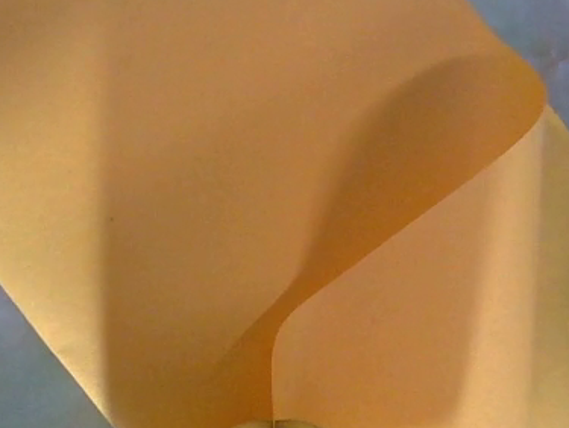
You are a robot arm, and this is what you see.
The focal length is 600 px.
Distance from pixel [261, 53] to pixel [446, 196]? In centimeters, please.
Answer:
4.2 cm
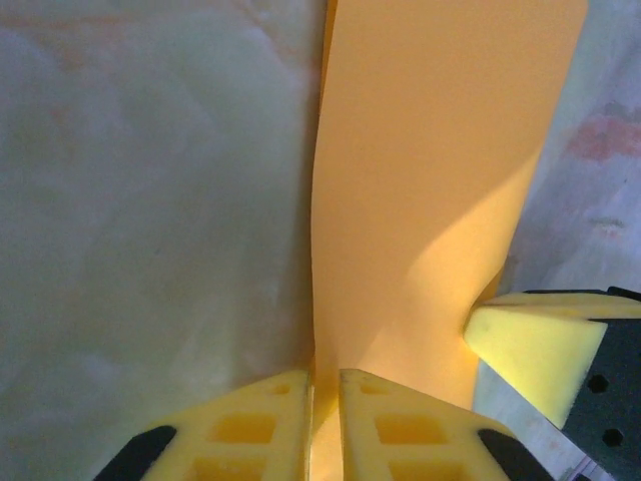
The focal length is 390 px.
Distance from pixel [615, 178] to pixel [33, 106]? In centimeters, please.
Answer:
27.8 cm
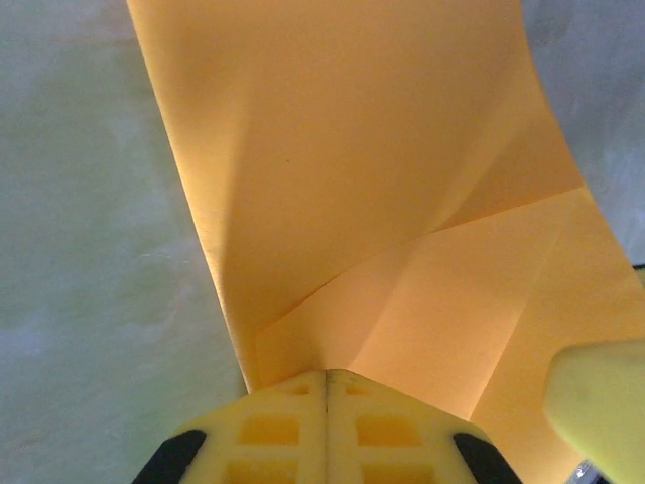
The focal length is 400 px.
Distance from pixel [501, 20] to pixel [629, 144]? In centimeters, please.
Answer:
10.3 cm
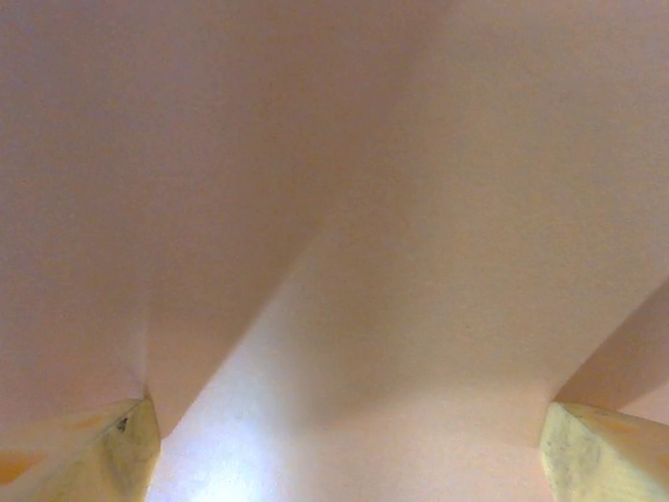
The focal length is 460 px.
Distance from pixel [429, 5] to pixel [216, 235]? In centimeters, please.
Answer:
4.7 cm
